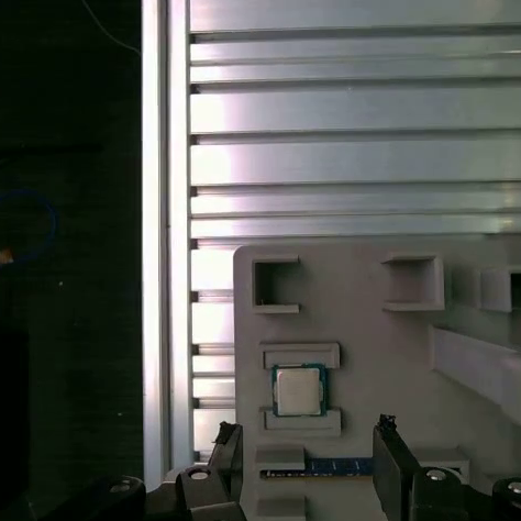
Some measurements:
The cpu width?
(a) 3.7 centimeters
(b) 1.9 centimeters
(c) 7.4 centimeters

(a) 3.7 centimeters

